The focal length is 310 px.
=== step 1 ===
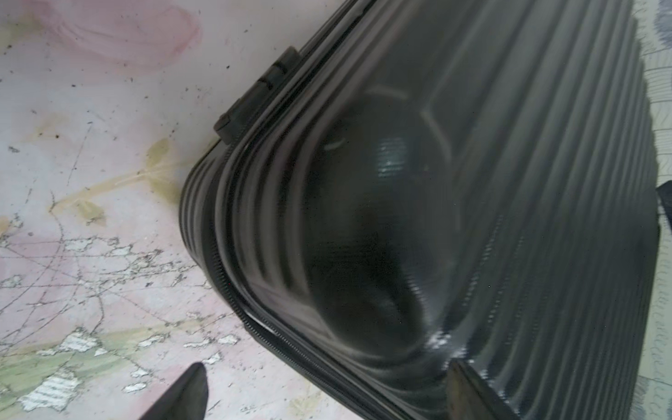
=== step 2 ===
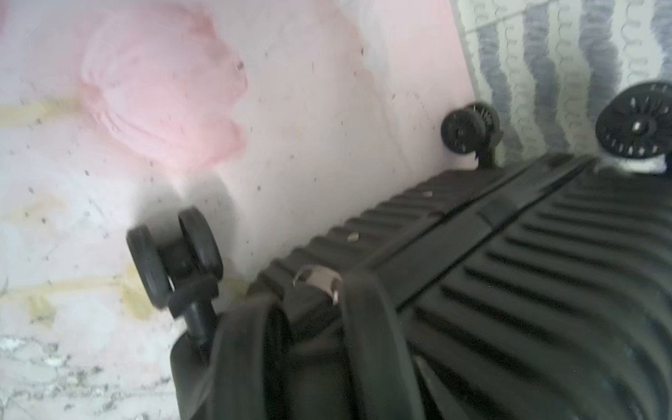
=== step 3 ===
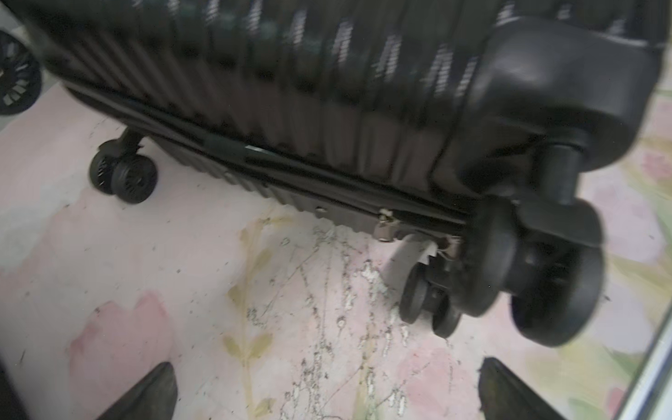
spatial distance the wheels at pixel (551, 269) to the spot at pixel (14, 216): 51.3 cm
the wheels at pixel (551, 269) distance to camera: 11.3 cm
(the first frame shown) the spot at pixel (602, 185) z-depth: 20.7 cm
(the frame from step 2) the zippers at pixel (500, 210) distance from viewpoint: 20.8 cm
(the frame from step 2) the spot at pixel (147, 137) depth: 20.5 cm
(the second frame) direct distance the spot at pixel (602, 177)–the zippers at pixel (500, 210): 10.2 cm
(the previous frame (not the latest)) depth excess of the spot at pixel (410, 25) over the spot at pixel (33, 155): 16.3 cm
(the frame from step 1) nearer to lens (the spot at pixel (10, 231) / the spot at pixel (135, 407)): The spot at pixel (10, 231)
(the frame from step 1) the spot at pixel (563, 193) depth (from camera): 16.7 cm
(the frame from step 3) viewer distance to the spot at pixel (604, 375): 28.3 cm
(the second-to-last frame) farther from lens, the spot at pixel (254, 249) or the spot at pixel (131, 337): The spot at pixel (254, 249)
